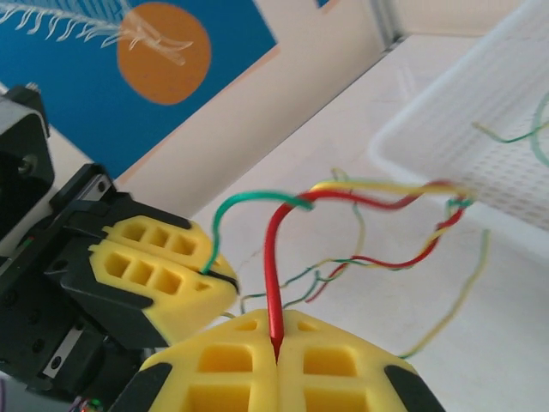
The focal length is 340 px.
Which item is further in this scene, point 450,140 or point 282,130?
point 282,130

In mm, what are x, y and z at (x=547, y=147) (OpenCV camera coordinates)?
(294, -63, 357)

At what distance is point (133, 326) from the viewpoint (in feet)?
0.48

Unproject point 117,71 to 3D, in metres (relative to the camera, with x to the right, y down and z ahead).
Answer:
(-0.259, -0.224, 0.559)

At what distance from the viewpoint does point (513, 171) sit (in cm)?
36.1

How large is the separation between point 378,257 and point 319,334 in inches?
13.04

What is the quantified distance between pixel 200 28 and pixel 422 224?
1.599 feet

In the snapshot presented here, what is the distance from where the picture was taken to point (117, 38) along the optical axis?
1.768 feet

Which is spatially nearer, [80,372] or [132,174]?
[80,372]

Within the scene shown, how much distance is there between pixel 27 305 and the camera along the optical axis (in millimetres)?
138

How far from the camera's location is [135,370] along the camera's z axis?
17.31 inches

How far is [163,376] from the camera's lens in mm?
60

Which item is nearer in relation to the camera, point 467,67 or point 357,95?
point 467,67

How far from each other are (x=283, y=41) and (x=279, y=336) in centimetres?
68.0

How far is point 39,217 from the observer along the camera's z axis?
16.6 cm

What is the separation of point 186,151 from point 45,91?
0.25m

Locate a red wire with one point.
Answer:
(273, 258)

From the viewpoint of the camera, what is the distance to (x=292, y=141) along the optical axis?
0.64 m
